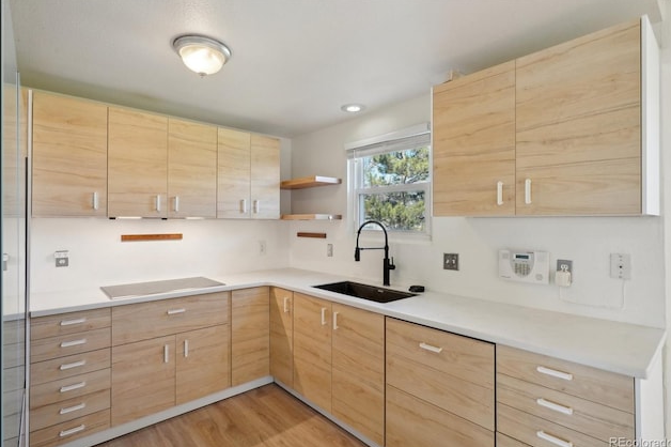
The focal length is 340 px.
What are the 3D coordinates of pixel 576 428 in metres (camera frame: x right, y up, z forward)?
(0.90, -0.77, 1.29)

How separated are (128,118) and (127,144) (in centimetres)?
20

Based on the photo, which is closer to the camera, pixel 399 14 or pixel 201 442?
pixel 399 14

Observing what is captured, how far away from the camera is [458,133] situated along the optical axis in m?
1.94

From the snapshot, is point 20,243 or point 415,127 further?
point 415,127

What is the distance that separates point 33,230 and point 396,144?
8.84ft

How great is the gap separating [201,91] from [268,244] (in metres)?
1.68

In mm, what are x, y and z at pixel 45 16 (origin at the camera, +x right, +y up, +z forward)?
(-1338, 953, 1592)

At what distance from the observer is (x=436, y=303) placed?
210cm

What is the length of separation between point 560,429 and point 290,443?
1.58 metres

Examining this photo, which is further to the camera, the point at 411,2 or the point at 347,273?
the point at 347,273

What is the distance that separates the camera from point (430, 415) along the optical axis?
69.1 inches

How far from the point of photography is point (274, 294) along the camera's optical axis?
114 inches

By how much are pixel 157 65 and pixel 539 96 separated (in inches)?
83.5

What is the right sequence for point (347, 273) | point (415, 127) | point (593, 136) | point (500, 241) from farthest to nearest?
point (347, 273) → point (415, 127) → point (500, 241) → point (593, 136)

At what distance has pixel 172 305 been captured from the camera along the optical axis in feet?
8.03

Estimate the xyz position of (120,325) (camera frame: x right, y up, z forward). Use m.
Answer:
(-1.40, -0.66, 2.24)

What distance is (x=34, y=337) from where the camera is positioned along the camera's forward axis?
6.39 feet

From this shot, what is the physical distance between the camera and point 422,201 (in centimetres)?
266

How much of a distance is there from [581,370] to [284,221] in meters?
3.00

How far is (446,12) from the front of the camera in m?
1.55

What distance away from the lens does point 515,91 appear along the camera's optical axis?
1707 millimetres

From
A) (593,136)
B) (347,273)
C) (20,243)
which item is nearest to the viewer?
(20,243)
